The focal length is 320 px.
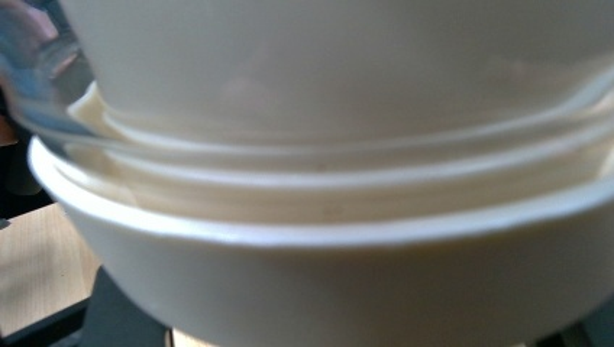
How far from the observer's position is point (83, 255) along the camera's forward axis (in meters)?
0.289

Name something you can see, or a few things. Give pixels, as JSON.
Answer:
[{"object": "lowest cup", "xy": [326, 288]}]

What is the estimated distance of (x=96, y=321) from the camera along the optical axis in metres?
0.055

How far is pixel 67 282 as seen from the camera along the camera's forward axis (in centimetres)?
26.2

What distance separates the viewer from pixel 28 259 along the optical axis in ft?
0.948
